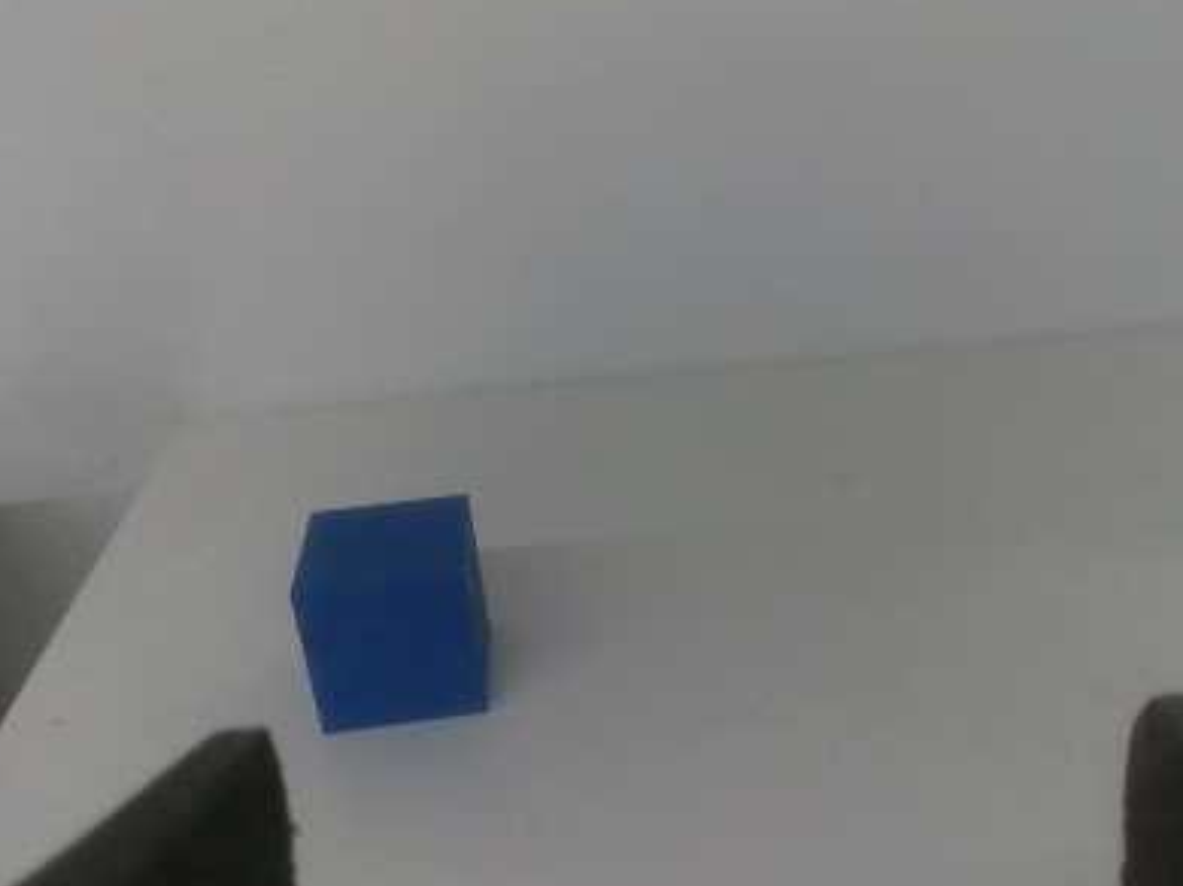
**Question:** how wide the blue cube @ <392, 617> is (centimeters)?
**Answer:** About 5.4 cm

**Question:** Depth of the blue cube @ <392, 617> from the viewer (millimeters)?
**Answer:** About 403 mm

